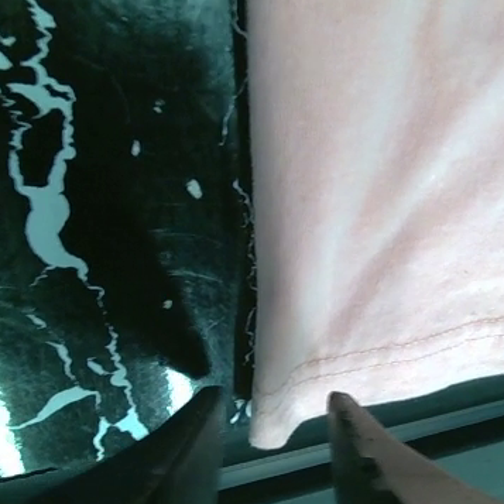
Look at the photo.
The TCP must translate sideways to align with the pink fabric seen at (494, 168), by 5.7 cm to the right.
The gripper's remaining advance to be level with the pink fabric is 4.4 cm.
